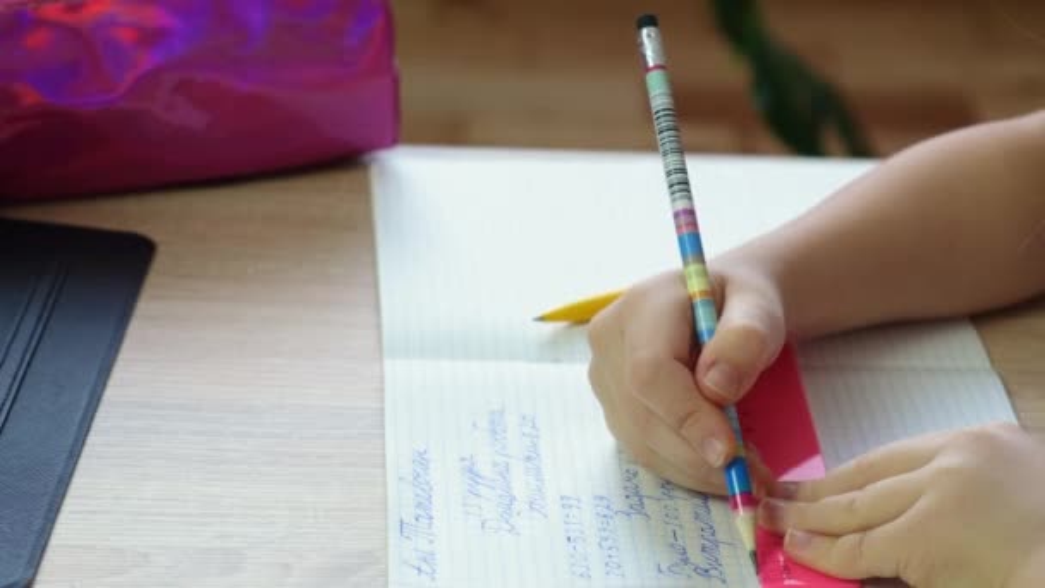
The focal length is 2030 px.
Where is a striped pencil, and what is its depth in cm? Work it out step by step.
Position in the image: (695, 257)
Endpoints: (648, 14), (757, 566)
Span in pixels = sqrt((757 - 648)^2 + (566 - 14)^2) = 563 px
Real span: about 16.5 cm
Depth = focal length * real span / span in pixels = 2030 * 16.5 / 563 = 59.5 cm
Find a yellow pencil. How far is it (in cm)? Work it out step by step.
Position in the image: (580, 308)
Endpoints: (535, 318), (623, 293)
Span in pixels = sqrt((623 - 535)^2 + (318 - 293)^2) = 91 px
Real span: about 3.0 cm
Depth = focal length * real span / span in pixels = 2030 * 3.0 / 91 = 66.9 cm
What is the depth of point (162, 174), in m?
0.700
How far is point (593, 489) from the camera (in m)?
0.598
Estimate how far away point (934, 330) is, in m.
0.671
